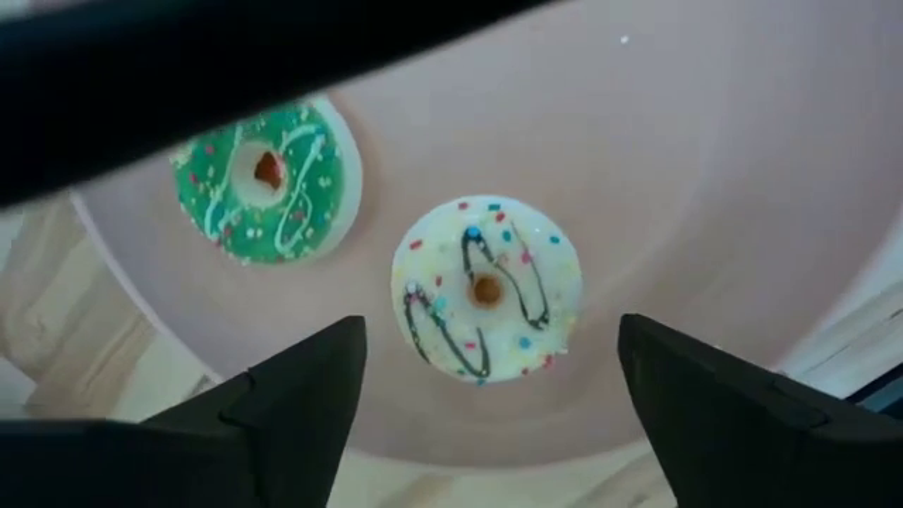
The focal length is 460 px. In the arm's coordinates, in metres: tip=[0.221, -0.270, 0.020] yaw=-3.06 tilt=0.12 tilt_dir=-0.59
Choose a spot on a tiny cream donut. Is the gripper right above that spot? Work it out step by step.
Tiny cream donut: pixel (484, 288)
Spot straight below the gripper: (497, 331)
Error right in the picture ~ -0.003 m
Error up in the picture ~ 0.011 m
Picture right, in the arm's axes = (cos(yaw), sin(yaw)) = (cos(-3.06), sin(-3.06)) = (-0.997, -0.082)
Picture up, in the arm's axes = (-sin(yaw), cos(yaw)) = (0.082, -0.997)
Move = error right * picture right + error up * picture up = -0.003 * (-0.997, -0.082) + 0.011 * (0.082, -0.997) = (0.004, -0.011) m
Goal = tip + move = (0.221, -0.270) + (0.004, -0.011) = (0.225, -0.281) m
Length of the move = sqrt(0.004**2 + (-0.011)**2) = 0.012 m
Lined up (within 0.02 m)? 0.012 < 0.02, so yes
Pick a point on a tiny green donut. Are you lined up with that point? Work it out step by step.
Tiny green donut: pixel (268, 178)
Spot straight below the gripper: (497, 331)
Error right in the picture ~ -0.060 m
Error up in the picture ~ 0.037 m
Picture right, in the arm's axes = (cos(yaw), sin(yaw)) = (cos(-3.06), sin(-3.06)) = (-0.997, -0.082)
Picture up, in the arm's axes = (-sin(yaw), cos(yaw)) = (0.082, -0.997)
Move = error right * picture right + error up * picture up = -0.060 * (-0.997, -0.082) + 0.037 * (0.082, -0.997) = (0.063, -0.032) m
Goal = tip + move = (0.221, -0.270) + (0.063, -0.032) = (0.284, -0.302) m
Length of the move = sqrt(0.063**2 + (-0.032)**2) = 0.071 m
Lined up (within 0.02 m)? 0.071 >= 0.02, so no
